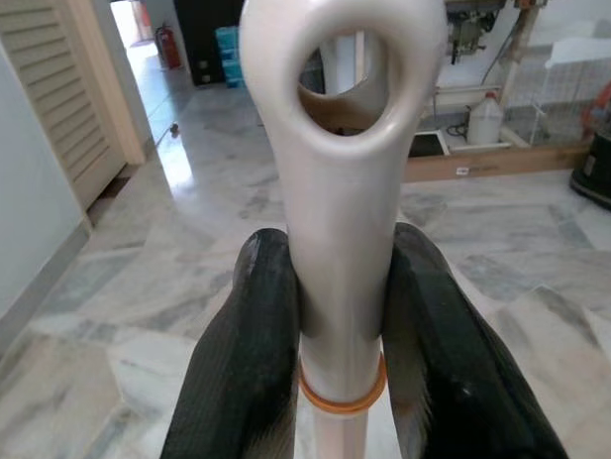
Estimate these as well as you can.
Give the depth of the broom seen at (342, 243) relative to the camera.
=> About 7.2 centimeters from the camera.
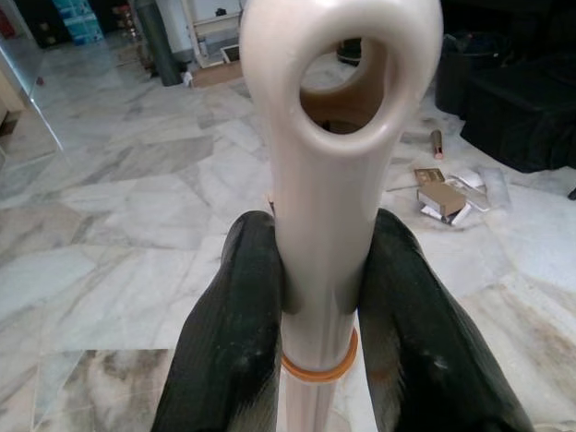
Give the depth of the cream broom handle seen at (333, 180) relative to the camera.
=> About 6.4 centimeters from the camera.
